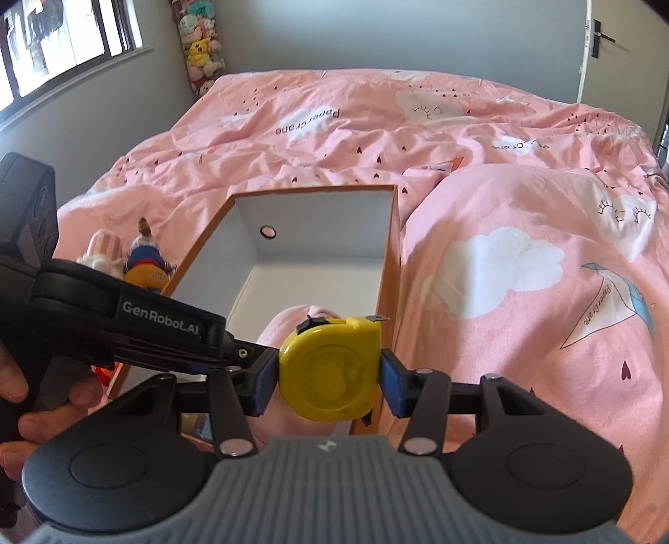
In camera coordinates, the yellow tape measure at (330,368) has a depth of 121 mm.
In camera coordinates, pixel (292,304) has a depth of 394 mm.
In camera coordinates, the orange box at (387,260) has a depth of 260 mm.
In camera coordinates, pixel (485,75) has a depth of 1356 mm.
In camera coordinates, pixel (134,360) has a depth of 129 mm.
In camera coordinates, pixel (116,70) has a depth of 1135 mm.
